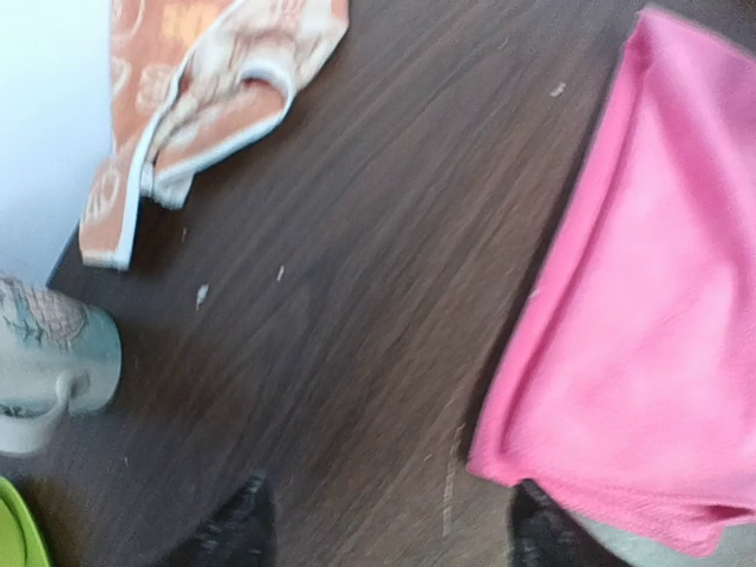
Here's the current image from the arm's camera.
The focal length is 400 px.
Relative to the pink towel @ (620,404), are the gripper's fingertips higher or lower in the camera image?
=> lower
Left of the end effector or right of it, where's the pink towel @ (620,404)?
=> right
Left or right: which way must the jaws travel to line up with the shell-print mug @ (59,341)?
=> left
